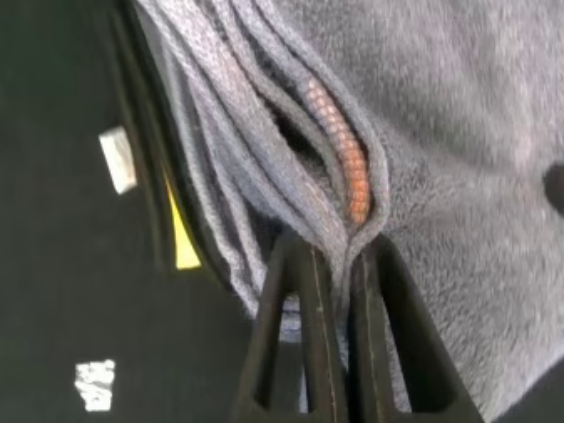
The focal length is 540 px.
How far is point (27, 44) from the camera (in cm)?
21.4
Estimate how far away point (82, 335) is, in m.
0.254
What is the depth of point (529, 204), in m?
0.162
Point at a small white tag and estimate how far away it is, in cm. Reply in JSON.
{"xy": [114, 137], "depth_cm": 23.0}
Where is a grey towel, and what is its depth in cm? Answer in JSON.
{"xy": [489, 64], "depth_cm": 15.2}
